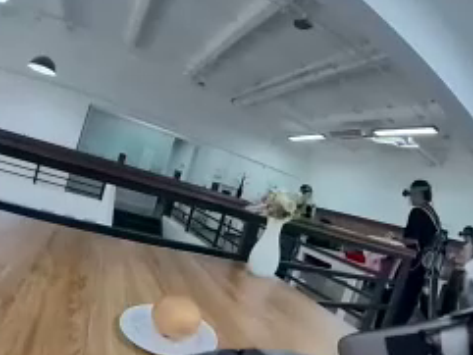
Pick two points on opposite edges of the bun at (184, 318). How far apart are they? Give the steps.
Real size ~ 7.1 cm
Opposite edges: (154, 318), (203, 318)
Apparent size = 203 - 154 = 49 px
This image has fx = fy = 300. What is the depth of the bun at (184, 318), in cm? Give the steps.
Distance = focal length * real size / apparent size = 300 * 7.1 / 49 = 43.5 cm
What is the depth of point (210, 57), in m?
4.98
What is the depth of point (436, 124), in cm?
416.1
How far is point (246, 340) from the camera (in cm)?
50.0
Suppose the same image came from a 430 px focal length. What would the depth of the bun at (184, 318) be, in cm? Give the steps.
Distance = focal length * real size / apparent size = 430 * 7.1 / 49 = 62.3 cm
